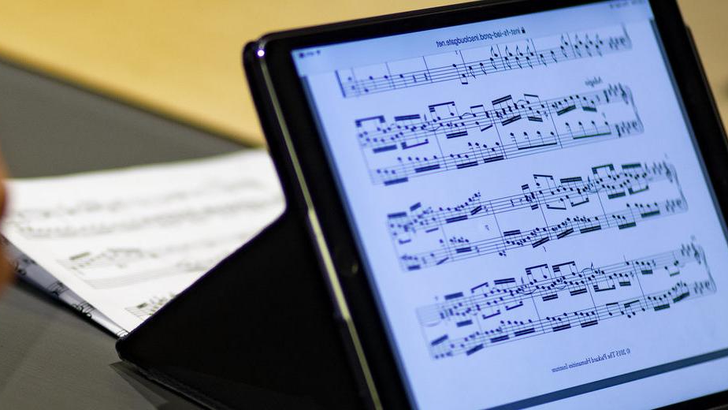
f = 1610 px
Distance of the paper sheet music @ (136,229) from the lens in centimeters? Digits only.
83.2

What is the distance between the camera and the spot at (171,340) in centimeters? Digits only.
68.3

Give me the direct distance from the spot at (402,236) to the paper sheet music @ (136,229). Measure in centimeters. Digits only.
23.7

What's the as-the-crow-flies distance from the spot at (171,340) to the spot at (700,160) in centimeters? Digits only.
24.2

